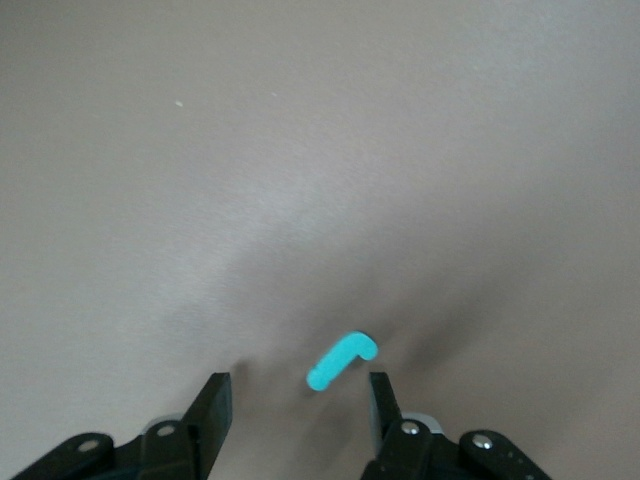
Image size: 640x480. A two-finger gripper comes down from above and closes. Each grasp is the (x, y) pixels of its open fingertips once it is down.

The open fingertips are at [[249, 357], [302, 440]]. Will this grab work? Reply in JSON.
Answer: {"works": false, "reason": "misses"}

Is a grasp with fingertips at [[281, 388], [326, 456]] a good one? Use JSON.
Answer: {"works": false, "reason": "misses"}

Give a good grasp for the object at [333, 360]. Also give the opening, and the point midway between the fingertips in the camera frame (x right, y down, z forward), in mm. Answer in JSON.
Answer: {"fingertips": [[316, 328], [364, 389]], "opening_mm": 35, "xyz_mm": [8, 51, 174]}

